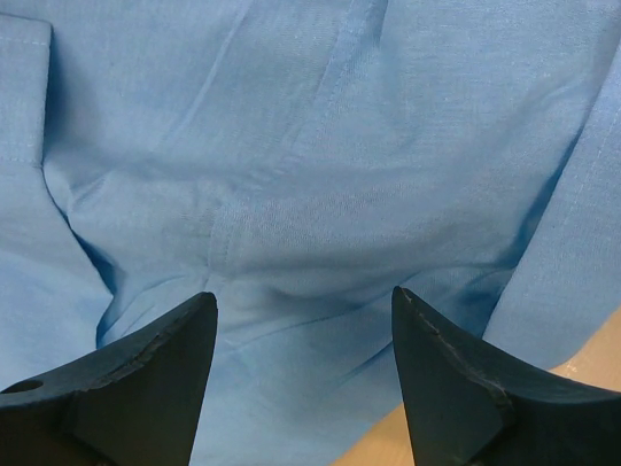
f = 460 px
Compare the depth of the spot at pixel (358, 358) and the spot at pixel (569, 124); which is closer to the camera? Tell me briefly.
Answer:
Pretty sure it's the spot at pixel (569, 124).
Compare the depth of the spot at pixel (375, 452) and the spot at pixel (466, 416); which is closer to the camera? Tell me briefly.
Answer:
Pretty sure it's the spot at pixel (466, 416).
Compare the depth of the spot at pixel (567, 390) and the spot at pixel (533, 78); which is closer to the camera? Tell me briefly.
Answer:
Pretty sure it's the spot at pixel (567, 390).
